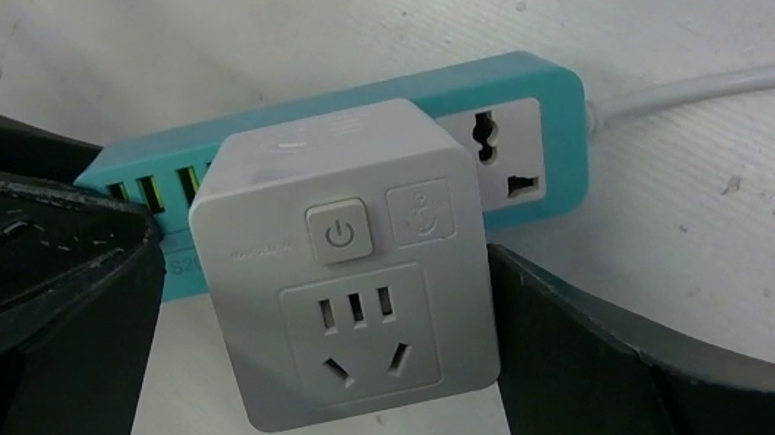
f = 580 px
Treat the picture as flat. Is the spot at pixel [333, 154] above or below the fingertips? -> above
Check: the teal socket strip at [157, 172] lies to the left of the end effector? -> yes
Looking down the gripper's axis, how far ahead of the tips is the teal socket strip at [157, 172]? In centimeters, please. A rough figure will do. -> 3cm
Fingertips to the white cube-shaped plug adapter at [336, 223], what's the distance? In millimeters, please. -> 39mm
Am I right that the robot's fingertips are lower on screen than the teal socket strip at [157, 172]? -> yes
